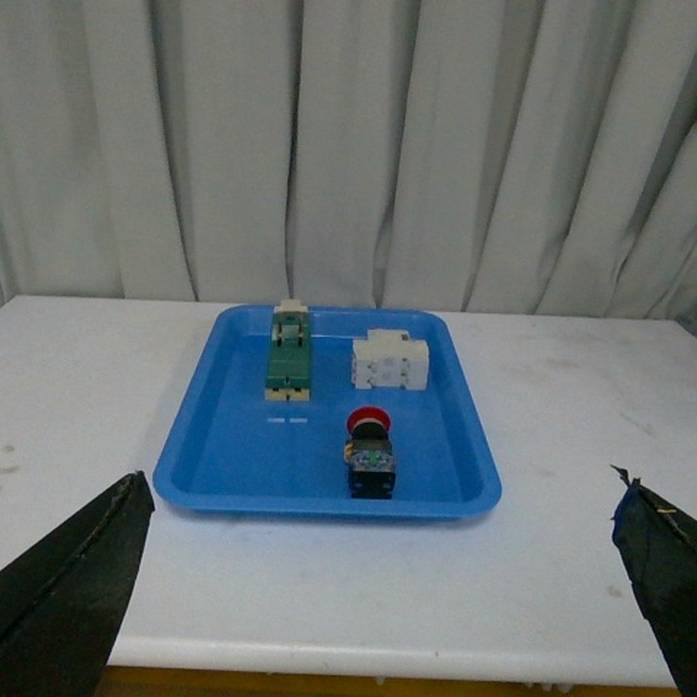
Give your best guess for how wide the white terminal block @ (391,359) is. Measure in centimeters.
Approximately 7.3 centimeters.
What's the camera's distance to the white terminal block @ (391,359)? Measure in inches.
22.7 inches or so.
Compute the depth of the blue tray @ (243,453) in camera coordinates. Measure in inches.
Around 19.8 inches.
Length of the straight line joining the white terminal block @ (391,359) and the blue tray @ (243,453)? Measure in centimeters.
Close to 17.5 centimeters.
